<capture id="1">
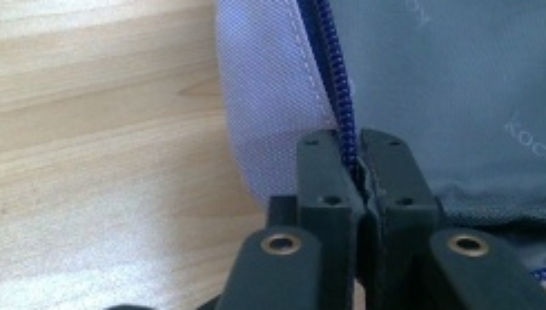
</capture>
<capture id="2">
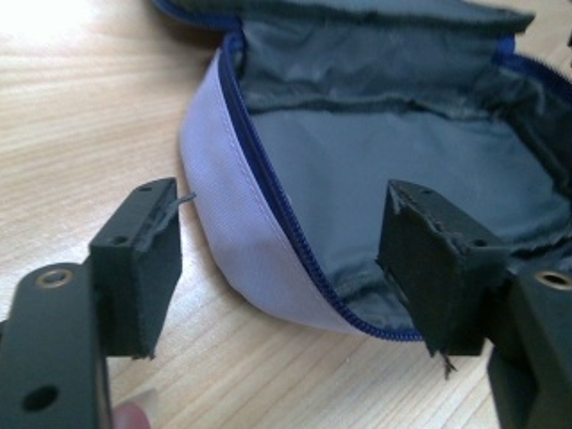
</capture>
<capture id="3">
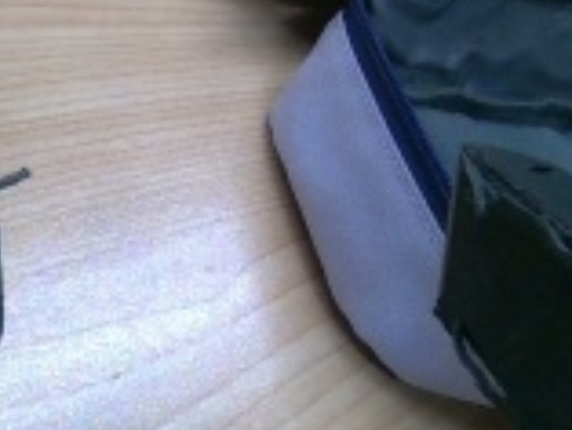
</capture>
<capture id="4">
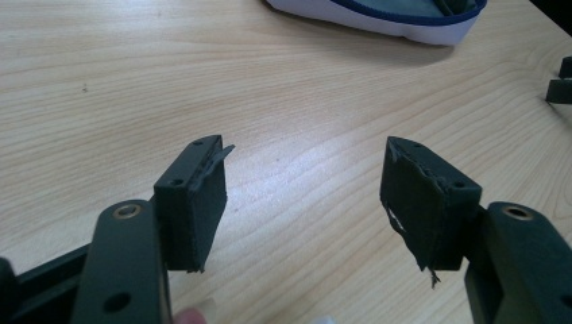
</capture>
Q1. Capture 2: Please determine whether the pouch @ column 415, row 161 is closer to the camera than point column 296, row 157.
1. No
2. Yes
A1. 1. No

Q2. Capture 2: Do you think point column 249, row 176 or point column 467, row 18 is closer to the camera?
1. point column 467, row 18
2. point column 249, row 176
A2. 2. point column 249, row 176

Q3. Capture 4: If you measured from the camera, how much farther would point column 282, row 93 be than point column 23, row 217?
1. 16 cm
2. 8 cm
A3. 2. 8 cm

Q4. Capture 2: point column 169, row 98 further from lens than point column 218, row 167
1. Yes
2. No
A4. 1. Yes

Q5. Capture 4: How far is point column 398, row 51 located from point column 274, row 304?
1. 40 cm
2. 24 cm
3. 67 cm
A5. 2. 24 cm

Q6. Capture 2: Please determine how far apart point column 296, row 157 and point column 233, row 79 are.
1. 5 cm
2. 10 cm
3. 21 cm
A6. 1. 5 cm

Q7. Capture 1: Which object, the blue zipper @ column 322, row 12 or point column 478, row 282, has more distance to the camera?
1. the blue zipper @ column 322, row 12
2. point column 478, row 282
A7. 1. the blue zipper @ column 322, row 12

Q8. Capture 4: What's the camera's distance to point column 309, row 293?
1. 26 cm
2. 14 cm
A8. 2. 14 cm

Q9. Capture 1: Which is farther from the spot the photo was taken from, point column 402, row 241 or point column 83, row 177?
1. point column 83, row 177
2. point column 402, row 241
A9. 1. point column 83, row 177

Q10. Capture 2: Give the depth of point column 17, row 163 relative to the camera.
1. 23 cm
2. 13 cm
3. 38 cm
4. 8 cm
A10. 2. 13 cm

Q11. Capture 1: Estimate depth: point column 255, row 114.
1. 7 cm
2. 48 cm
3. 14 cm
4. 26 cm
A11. 3. 14 cm

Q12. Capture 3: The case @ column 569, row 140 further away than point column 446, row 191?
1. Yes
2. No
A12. 1. Yes

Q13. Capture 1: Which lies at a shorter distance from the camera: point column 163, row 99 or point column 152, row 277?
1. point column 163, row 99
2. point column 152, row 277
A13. 2. point column 152, row 277

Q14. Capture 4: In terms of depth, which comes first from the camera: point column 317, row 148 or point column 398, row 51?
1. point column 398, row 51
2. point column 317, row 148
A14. 2. point column 317, row 148

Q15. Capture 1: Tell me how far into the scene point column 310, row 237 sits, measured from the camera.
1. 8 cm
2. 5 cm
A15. 1. 8 cm

